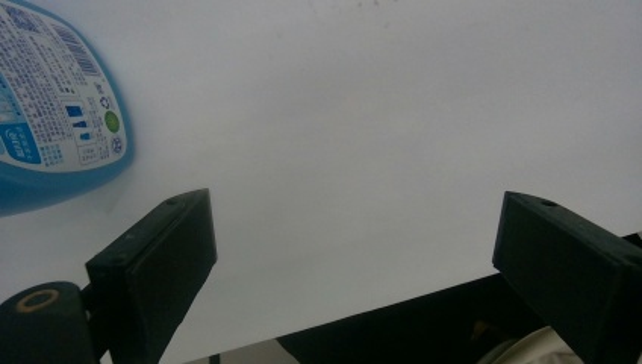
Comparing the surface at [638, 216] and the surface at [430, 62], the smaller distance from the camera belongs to the surface at [430, 62].
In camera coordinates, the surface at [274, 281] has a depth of 231 millimeters.
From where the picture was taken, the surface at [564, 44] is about 213 millimeters away.
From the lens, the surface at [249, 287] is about 230 millimeters away.
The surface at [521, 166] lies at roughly 228 millimeters from the camera.
